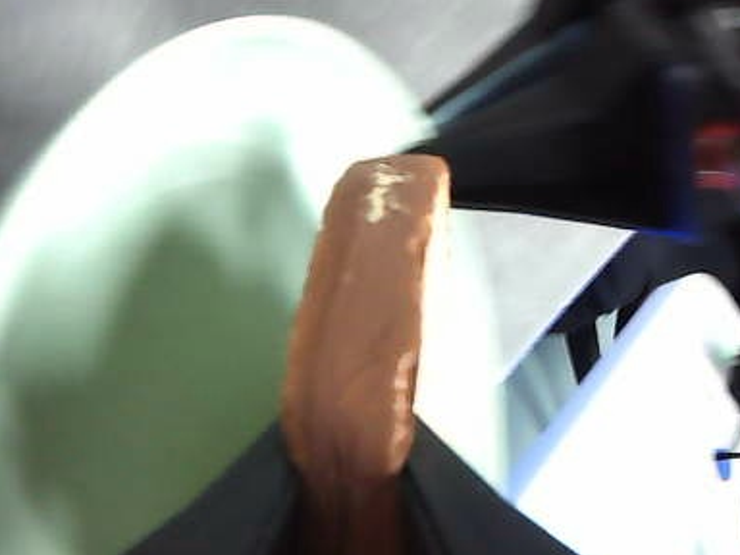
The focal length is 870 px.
the spot at pixel (636, 419) distance from the spot at pixel (99, 203) (cm): 36.7
the spot at pixel (525, 261) distance from the spot at pixel (500, 503) (cm): 37.5
the spot at pixel (157, 26) distance from the spot at pixel (353, 361) (cm): 30.0
